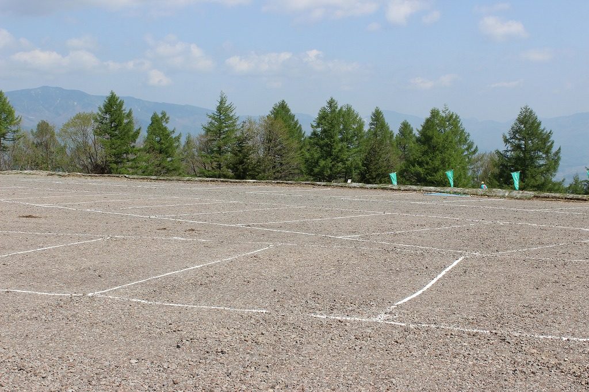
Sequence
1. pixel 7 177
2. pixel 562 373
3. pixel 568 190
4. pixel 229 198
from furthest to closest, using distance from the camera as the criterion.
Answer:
1. pixel 568 190
2. pixel 7 177
3. pixel 229 198
4. pixel 562 373

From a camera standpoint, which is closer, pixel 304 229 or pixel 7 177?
pixel 304 229

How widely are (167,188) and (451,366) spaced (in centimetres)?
1801

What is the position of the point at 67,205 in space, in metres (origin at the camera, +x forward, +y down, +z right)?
(15.03, 0.26, -6.21)

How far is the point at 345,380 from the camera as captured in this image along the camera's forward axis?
4.09 m

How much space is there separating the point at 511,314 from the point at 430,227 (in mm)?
5945

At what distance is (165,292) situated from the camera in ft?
21.0

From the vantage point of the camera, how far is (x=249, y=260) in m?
8.12

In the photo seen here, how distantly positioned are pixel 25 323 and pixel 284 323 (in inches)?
97.4

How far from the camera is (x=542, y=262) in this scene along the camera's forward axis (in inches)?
318

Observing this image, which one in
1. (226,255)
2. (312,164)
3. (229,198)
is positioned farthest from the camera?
(312,164)

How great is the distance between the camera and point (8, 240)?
953cm

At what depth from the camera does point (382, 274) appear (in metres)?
7.35

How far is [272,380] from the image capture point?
407cm

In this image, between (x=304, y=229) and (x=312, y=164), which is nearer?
(x=304, y=229)

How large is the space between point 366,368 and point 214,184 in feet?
65.5

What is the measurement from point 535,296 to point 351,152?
55333 millimetres

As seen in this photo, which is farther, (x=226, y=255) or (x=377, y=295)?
(x=226, y=255)

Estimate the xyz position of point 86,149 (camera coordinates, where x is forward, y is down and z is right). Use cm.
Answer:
(5578, -470, -2112)

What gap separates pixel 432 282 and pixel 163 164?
2316 inches

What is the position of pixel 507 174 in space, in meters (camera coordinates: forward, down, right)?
(51.53, -2.02, 19.94)

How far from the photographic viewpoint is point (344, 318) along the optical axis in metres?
5.48

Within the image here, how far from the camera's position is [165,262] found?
7930 mm
